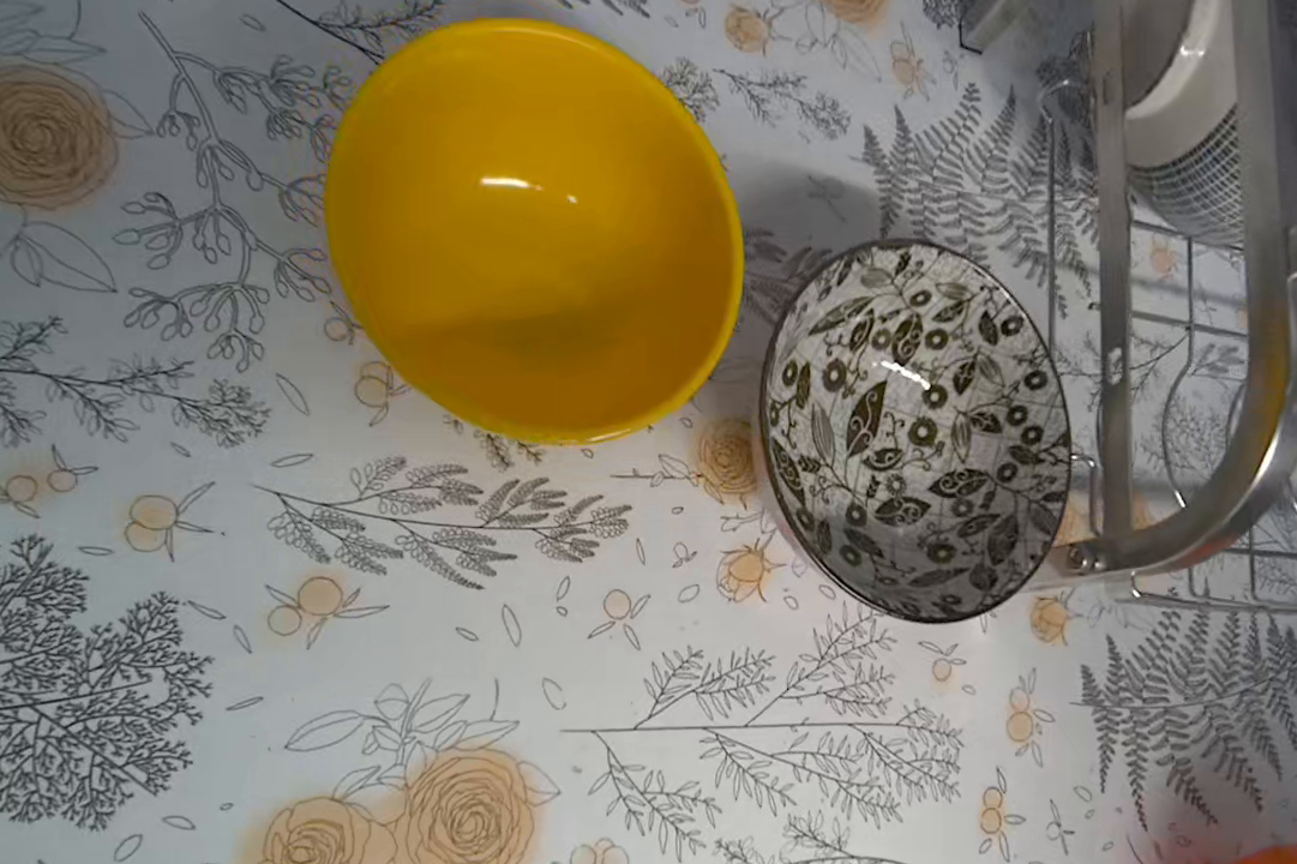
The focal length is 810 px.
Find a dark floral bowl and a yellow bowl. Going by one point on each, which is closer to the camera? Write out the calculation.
Dark floral bowl: at (916, 437), depth ≈ 31.2 cm
Yellow bowl: at (532, 207), depth ≈ 25.9 cm
Depths: 25.9 < 31.2
Closer: yellow bowl
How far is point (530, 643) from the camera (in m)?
0.261
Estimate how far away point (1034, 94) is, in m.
0.377
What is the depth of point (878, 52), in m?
0.344
